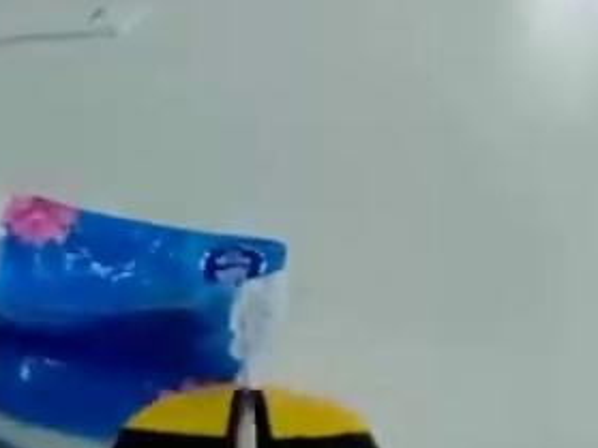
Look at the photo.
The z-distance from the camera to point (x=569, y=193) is 21 cm.
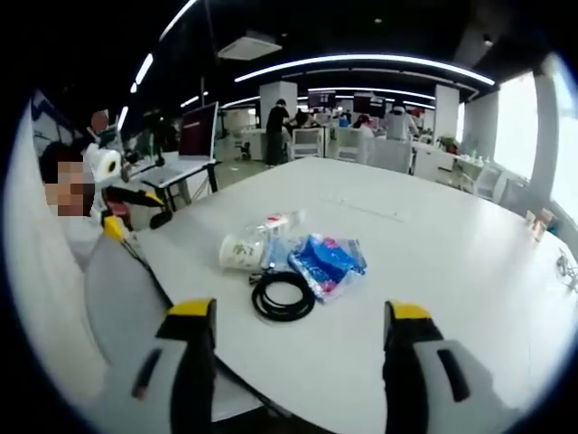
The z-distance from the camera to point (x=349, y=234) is 49 cm.
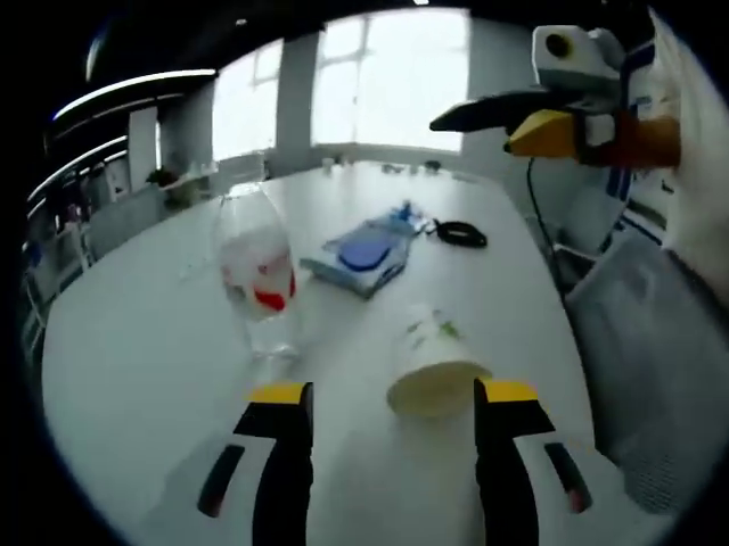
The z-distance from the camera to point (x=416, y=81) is 181 cm.
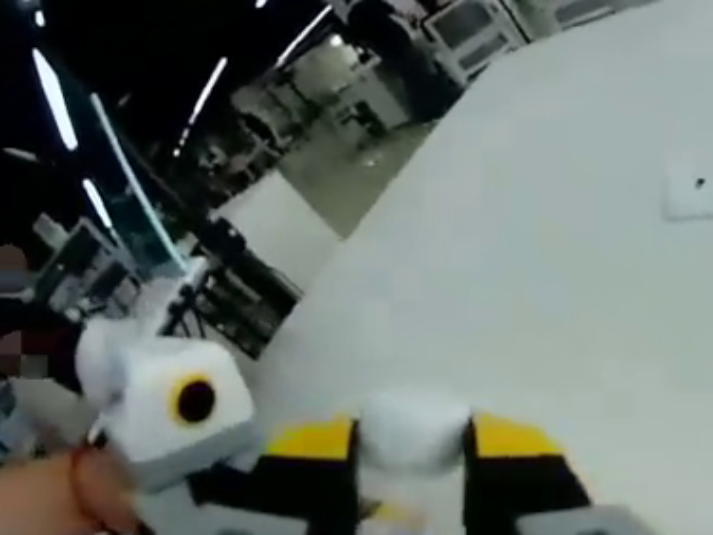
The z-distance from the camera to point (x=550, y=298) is 26 cm.
